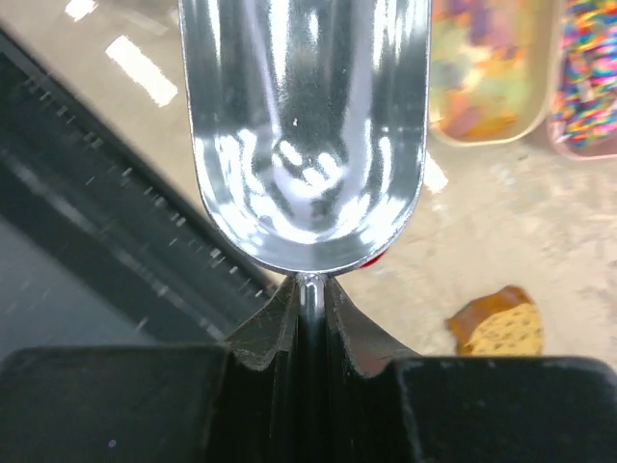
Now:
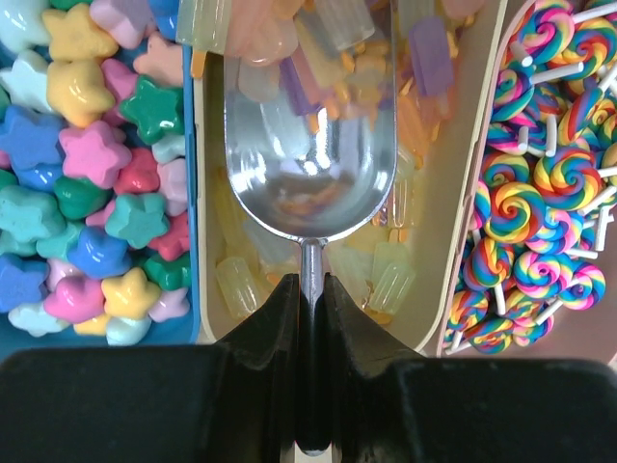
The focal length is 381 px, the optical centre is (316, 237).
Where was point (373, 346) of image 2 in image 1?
on the gripper
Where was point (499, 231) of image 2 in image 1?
[580, 44]
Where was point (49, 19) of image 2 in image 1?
out of view
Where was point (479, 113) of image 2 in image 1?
out of view
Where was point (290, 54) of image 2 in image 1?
out of view
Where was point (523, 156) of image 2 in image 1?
out of view
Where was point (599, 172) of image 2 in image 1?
out of view
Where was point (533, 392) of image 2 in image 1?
on the gripper
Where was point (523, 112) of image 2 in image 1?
out of view
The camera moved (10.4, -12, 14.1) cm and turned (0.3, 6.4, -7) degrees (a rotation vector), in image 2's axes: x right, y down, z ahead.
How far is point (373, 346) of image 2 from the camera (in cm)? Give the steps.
In image 1: it moves with the camera, so can't triangulate
Depth: about 8.6 cm
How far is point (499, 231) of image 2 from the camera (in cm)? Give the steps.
In image 1: (580, 44)
Lens distortion: small
Corrected for the turn = (580, 44) rotated by (-0.3, -6.4, 7) degrees = (540, 88)
Shift in y = 88 - 231 = -143 px
Pixels from centre = 88 - 237 = -149 px
Depth = (focal length * move down - pixels from centre * move ahead) / shift = (381 * (-12) - (-149) * 14.1) / (-143) = (-4572 - (-2100.9)) / (-143) = -2471.1 / (-143) = 17.3 cm
